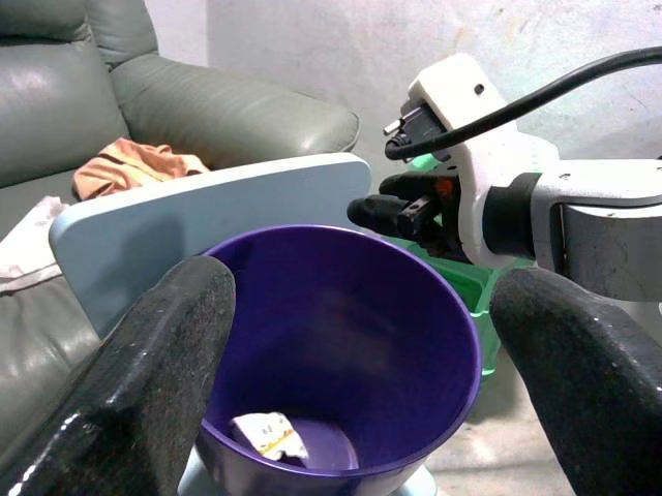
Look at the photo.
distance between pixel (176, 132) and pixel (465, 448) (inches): 37
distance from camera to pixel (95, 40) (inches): 36
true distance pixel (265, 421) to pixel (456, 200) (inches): 18
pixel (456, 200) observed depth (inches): 9
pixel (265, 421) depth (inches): 22
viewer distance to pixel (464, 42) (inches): 38
